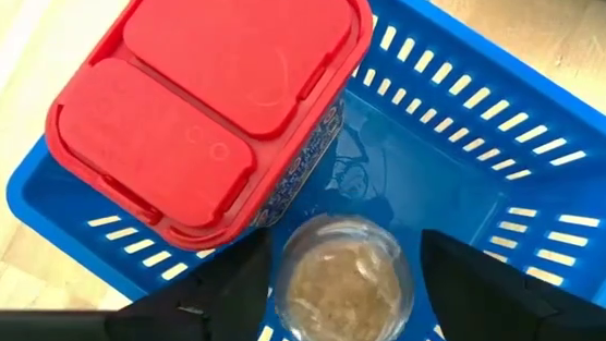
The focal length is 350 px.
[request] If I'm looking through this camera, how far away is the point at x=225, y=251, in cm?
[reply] 8.7 cm
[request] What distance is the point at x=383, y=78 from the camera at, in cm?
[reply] 13.5 cm
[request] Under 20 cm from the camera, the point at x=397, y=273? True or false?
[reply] true
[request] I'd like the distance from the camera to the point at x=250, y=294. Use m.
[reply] 0.081 m
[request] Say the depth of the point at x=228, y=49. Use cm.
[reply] 7.0 cm
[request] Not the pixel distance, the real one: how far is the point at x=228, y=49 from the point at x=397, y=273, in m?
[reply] 0.066 m
